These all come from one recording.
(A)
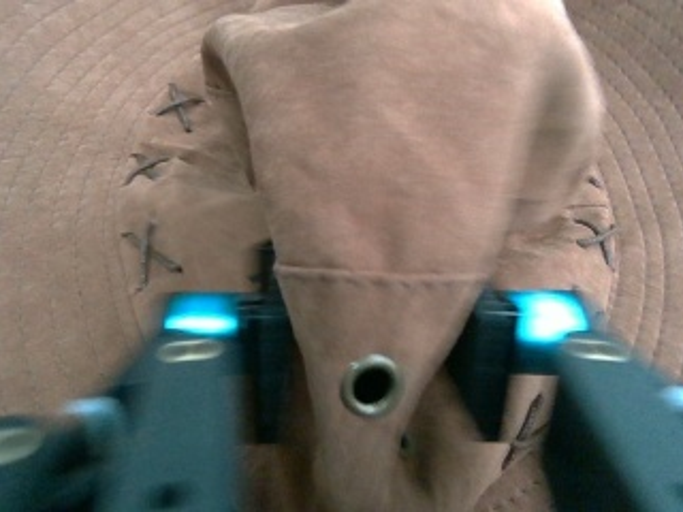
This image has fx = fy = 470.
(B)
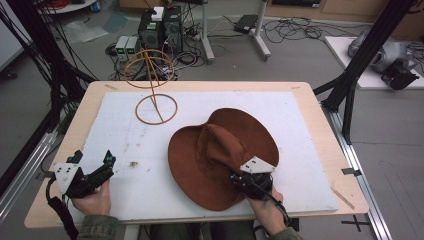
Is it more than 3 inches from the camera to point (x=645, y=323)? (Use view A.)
yes
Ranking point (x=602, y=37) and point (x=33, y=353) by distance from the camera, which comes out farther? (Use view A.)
point (x=602, y=37)
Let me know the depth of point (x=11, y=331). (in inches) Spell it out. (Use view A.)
five inches
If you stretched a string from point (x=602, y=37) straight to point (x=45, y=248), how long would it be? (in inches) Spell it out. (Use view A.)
nine inches
